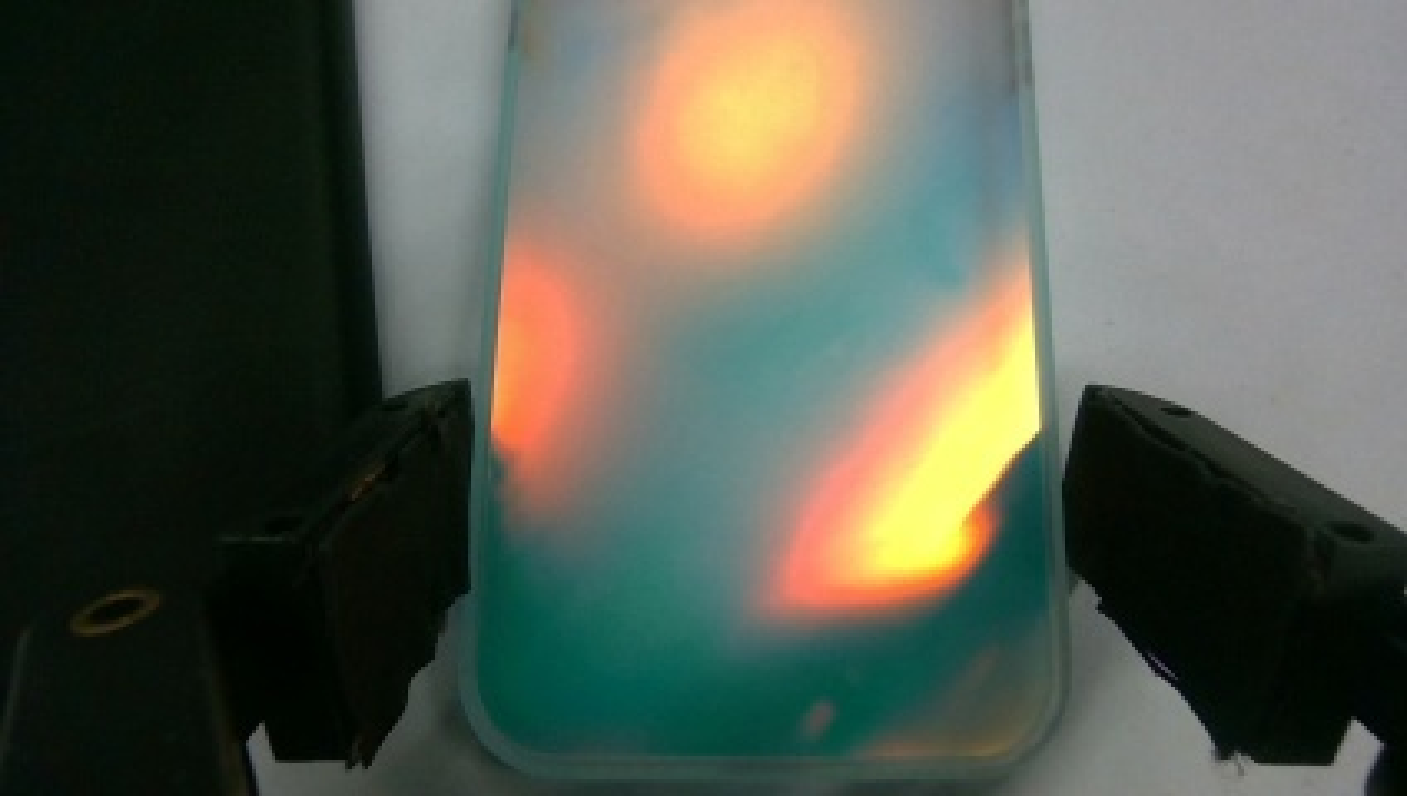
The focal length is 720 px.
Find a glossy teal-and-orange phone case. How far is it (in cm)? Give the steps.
Position in the image: (764, 399)
Endpoints: (486, 389), (1050, 389)
Size in pixels = 1050 - 486 = 564 px
Physical size ≈ 6.8 cm
Distance from the camera = focal length × physical size / size in pixels = 720 × 6.8 / 564 = 8.7 cm
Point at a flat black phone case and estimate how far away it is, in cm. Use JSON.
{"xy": [164, 250], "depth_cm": 9.5}
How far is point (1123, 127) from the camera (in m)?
0.11
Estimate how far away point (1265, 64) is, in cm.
11.3
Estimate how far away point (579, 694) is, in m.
0.08
